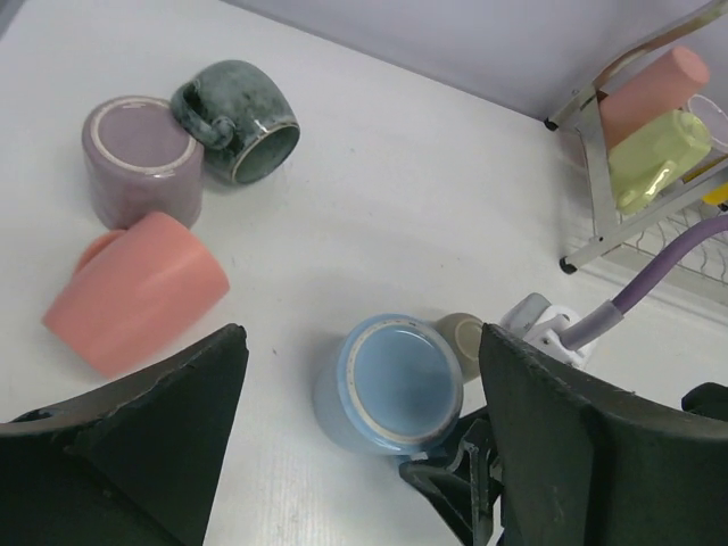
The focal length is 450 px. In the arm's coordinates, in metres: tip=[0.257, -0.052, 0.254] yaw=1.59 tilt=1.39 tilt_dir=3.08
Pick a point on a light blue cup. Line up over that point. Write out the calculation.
Light blue cup: at (388, 393)
Going straight down, the gripper lands at: (247, 436)
Offset right in the picture ~ 0.082 m
Offset up in the picture ~ 0.023 m
Picture right, in the arm's axes = (cos(yaw), sin(yaw)) = (cos(1.59), sin(1.59)) = (-0.019, 1.000)
Picture up, in the arm's axes = (-sin(yaw), cos(yaw)) = (-1.000, -0.019)
Move = offset right * picture right + offset up * picture up = 0.082 * (-0.019, 1.000) + 0.023 * (-1.000, -0.019) = (-0.025, 0.082) m
Goal = tip + move = (0.257, -0.052) + (-0.025, 0.082) = (0.232, 0.030) m
Length of the move = sqrt((-0.025)**2 + 0.082**2) = 0.086 m
Already lined up (within 0.02 m)? 0.086 >= 0.02, so no
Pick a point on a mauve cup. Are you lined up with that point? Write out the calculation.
Mauve cup: at (142, 159)
Going straight down, the gripper lands at: (247, 436)
Offset right in the picture ~ -0.111 m
Offset up in the picture ~ 0.169 m
Picture right, in the arm's axes = (cos(yaw), sin(yaw)) = (cos(1.59), sin(1.59)) = (-0.019, 1.000)
Picture up, in the arm's axes = (-sin(yaw), cos(yaw)) = (-1.000, -0.019)
Move = offset right * picture right + offset up * picture up = -0.111 * (-0.019, 1.000) + 0.169 * (-1.000, -0.019) = (-0.167, -0.114) m
Goal = tip + move = (0.257, -0.052) + (-0.167, -0.114) = (0.090, -0.166) m
Length of the move = sqrt((-0.167)**2 + (-0.114)**2) = 0.202 m
Lined up (within 0.02 m)? 0.202 >= 0.02, so no
